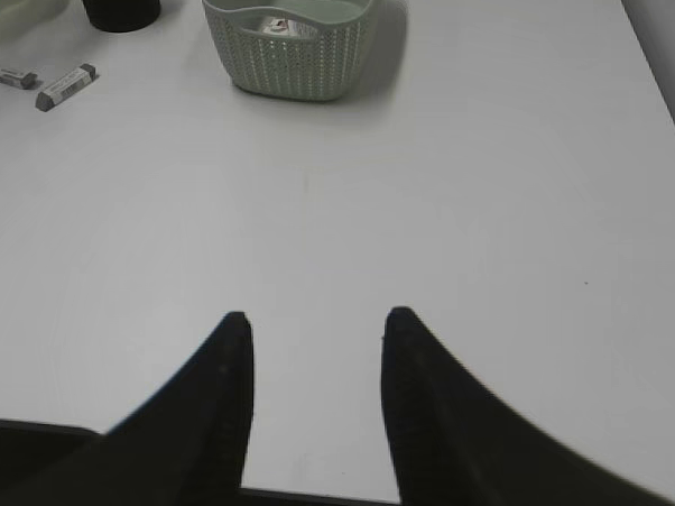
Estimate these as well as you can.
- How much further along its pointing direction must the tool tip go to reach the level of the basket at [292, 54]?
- Approximately 38 cm
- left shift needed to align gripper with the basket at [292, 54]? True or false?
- True
